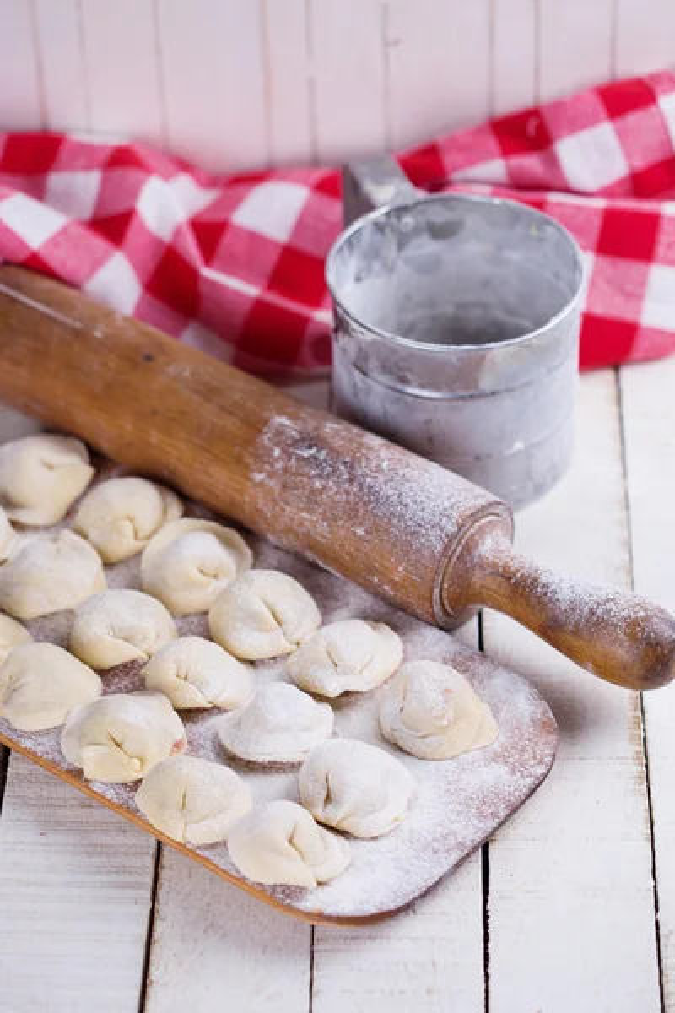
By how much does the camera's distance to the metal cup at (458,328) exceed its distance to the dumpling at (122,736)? 184 millimeters.
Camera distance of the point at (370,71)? 965 millimeters.
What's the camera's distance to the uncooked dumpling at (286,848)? 721 millimeters.
